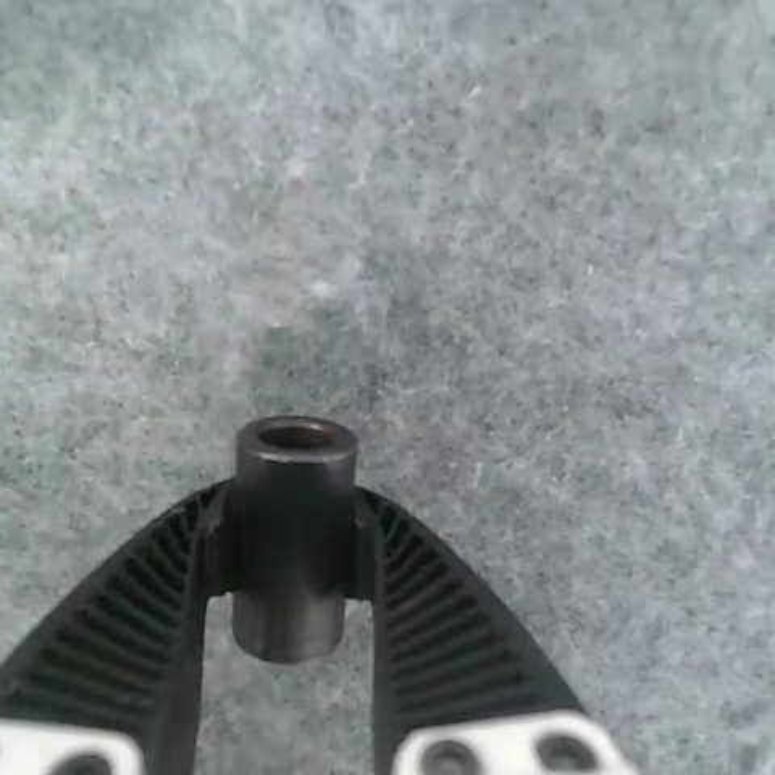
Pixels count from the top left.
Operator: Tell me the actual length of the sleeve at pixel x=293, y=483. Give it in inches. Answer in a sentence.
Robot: In the real world, the longest dimension of the sleeve at pixel x=293, y=483 is about 1.6in.
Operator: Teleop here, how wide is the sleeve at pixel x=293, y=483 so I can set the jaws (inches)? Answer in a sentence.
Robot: From the image, the width of the sleeve at pixel x=293, y=483 is estimated at 0.9in.
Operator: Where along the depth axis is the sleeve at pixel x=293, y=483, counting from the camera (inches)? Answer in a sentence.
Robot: The sleeve at pixel x=293, y=483 lies at roughly 4.3in from the camera.
